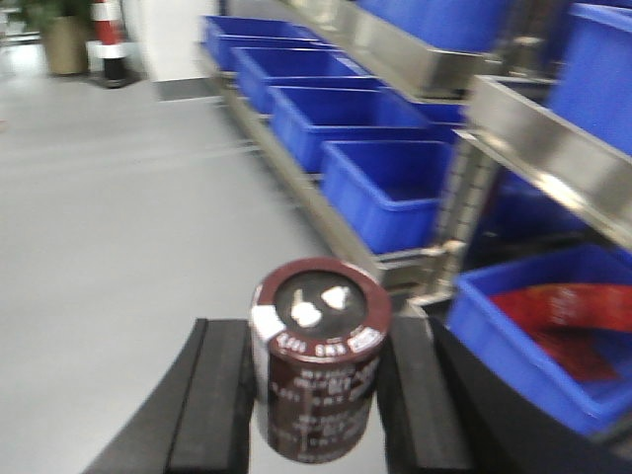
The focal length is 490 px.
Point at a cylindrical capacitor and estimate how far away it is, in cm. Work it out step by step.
Position in the image: (318, 360)
Endpoints: (254, 360), (378, 360)
Size in the image = 378 - 254 = 124 px
Real size ≈ 2.8 cm
Depth = focal length * real size / size in the image = 490 * 2.8 / 124 = 11.1 cm
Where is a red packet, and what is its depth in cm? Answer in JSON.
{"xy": [568, 316], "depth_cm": 102.5}
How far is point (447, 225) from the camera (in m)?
1.08
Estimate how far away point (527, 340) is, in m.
0.88
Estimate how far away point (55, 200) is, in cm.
187.6
